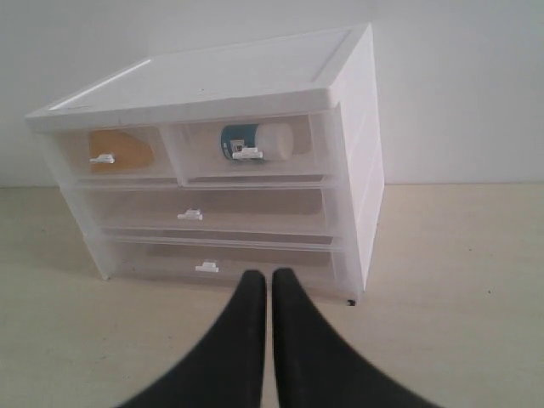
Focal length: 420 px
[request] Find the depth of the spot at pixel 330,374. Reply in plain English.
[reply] The distance from the camera to the spot at pixel 330,374 is 2.7 inches.
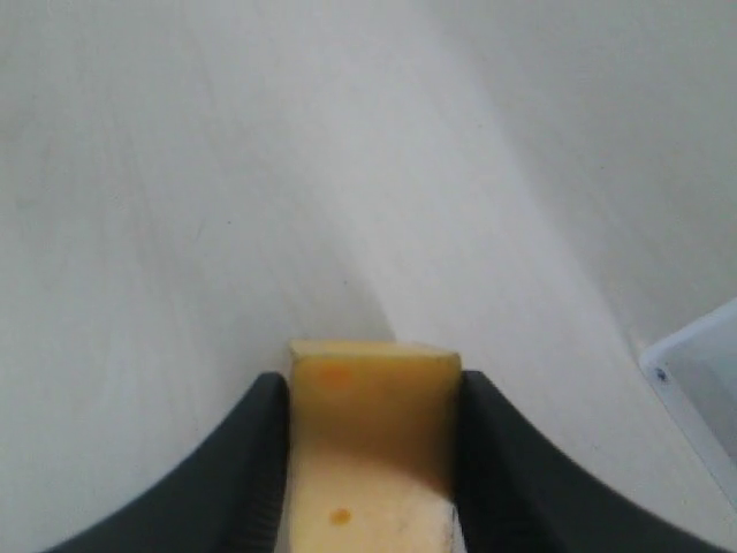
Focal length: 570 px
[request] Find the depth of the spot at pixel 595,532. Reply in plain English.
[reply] The distance from the camera to the spot at pixel 595,532 is 2.4 inches.
